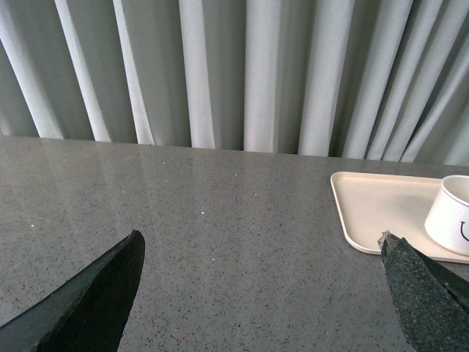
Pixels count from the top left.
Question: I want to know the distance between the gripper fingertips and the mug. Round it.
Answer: 42 centimetres

